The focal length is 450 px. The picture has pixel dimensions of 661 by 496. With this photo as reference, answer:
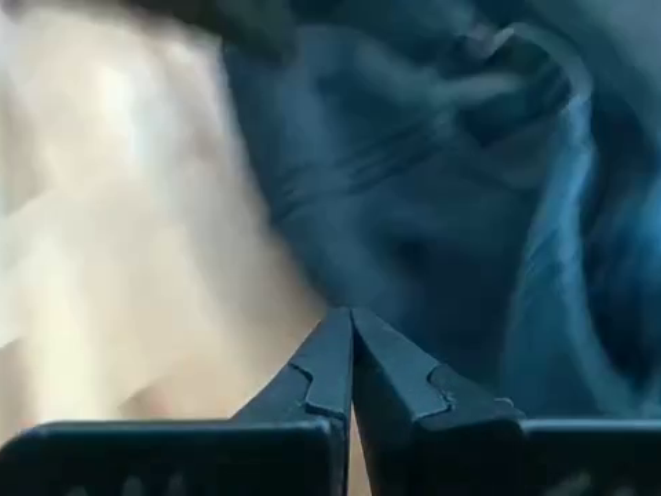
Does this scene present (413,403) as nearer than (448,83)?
Yes

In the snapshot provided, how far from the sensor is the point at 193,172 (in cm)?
21.2

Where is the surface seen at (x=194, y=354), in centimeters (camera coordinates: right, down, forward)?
(-5.6, 4.4, 18.1)

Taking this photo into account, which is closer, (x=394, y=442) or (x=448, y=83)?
(x=394, y=442)

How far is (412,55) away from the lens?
0.195 m

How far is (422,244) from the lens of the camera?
0.553ft

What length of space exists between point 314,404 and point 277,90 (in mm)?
165

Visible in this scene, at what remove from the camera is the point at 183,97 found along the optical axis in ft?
0.755

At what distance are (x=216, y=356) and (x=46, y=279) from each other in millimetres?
106

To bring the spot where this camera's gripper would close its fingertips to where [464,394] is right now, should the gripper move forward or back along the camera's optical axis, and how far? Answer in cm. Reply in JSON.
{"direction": "back", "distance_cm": 4.4}

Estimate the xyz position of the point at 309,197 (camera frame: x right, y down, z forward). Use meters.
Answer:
(-0.009, -0.020, 0.180)

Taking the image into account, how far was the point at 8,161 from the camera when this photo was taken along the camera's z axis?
0.820 ft

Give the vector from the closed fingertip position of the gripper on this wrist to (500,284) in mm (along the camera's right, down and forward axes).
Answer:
(52, -6, 47)

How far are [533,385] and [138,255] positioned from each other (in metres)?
0.170

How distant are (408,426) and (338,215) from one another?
120 millimetres

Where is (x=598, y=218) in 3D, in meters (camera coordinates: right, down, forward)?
(0.092, -0.010, 0.156)

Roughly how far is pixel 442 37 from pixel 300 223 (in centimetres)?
10.1

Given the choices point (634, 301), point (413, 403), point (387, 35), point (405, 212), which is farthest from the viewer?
point (387, 35)

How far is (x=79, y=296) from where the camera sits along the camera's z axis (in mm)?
206

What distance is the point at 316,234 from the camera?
0.174m

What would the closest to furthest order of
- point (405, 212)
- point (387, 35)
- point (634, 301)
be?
1. point (634, 301)
2. point (405, 212)
3. point (387, 35)

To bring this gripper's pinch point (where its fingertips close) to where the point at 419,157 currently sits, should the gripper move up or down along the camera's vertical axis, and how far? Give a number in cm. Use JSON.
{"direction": "up", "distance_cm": 5.5}

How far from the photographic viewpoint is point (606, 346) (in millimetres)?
145

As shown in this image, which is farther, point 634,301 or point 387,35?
point 387,35

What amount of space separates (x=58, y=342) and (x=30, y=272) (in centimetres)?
4.4

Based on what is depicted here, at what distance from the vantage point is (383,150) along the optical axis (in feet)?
0.598

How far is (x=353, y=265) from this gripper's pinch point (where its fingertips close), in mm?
62
